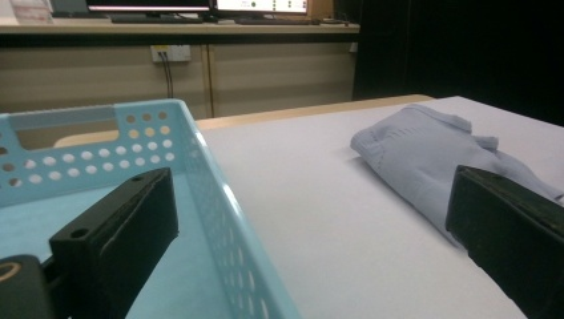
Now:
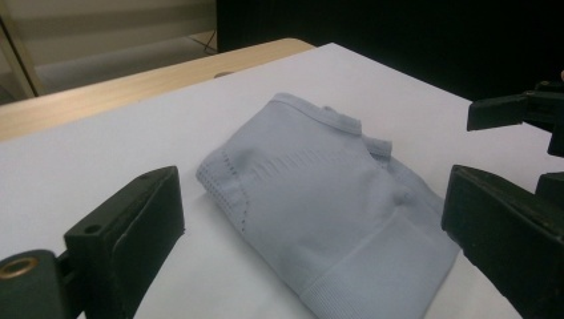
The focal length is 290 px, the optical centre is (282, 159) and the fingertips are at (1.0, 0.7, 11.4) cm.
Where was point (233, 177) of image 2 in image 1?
[375, 141]
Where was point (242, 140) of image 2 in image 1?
[382, 123]
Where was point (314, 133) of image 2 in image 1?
[434, 124]
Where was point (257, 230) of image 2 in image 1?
[388, 165]
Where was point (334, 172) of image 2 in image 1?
[445, 140]
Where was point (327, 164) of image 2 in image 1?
[441, 136]
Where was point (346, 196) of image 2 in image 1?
[453, 153]
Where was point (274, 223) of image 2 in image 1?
[401, 159]
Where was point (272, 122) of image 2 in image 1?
[404, 117]
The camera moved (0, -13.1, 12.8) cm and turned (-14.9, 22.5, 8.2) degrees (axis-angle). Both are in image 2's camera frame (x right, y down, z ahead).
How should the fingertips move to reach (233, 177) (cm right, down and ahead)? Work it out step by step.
Same point in image 1: (375, 141)
Lens distortion: small
With the camera's turn undone = (375, 141) rotated by (14.9, -22.5, -8.2) degrees = (250, 59)
Disparity in y = 59 - 177 = -118 px
Pixels from centre = 59 - 159 = -100 px
Depth = (focal length · move down - pixels from centre · move ahead) / disparity = (290 · (-13.1) - (-100) · 12.8) / (-118) = (-3799 - (-1280)) / (-118) = -2519 / (-118) = 21.3 cm
Right of the camera = (x - centre x) · depth / focal length = (233 - 282) · 21.3 / 290 = -3.6 cm
Down from the camera = (y - centre y) · depth / focal length = (177 - 159) · 21.3 / 290 = 1.3 cm
From the fingertips = (right, down, depth) - fingertips = (-3.6, 1.3, 21.3) - (1.0, 0.7, 11.4) = (-4.6, 0.6, 9.9) cm
Would the fingertips close on that exact spot? no
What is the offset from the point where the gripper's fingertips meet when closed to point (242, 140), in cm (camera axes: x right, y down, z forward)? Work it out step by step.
Same point in image 1: (382, 123)
Lens distortion: small
With the camera's turn undone = (382, 123) rotated by (14.9, -22.5, -8.2) degrees = (255, 39)
Disparity in y = 39 - 140 = -101 px
Pixels from centre = 39 - 159 = -120 px
Depth = (focal length · move down - pixels from centre · move ahead) / disparity = (290 · (-13.1) - (-120) · 12.8) / (-101) = (-3799 - (-1536)) / (-101) = -2263 / (-101) = 22.4 cm
Right of the camera = (x - centre x) · depth / focal length = (242 - 282) · 22.4 / 290 = -3.1 cm
Down from the camera = (y - centre y) · depth / focal length = (140 - 159) · 22.4 / 290 = -1.5 cm
From the fingertips = (right, down, depth) - fingertips = (-3.1, -1.5, 22.4) - (1.0, 0.7, 11.4) = (-4.1, -2.2, 11.0) cm
Would the fingertips close on that exact spot? no
